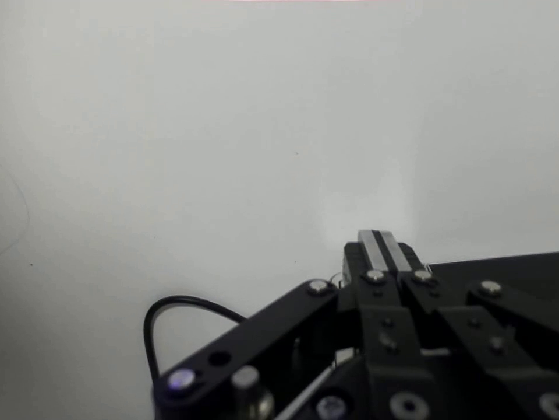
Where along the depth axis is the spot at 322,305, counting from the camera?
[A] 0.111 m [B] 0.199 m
A
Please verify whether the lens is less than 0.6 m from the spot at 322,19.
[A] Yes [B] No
A
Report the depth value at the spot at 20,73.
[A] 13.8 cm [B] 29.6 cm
B
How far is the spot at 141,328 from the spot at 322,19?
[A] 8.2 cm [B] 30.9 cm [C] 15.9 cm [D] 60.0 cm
B
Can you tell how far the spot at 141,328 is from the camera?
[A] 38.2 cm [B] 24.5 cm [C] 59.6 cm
A
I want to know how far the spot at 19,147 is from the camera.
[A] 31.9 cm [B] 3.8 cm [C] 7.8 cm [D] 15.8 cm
A
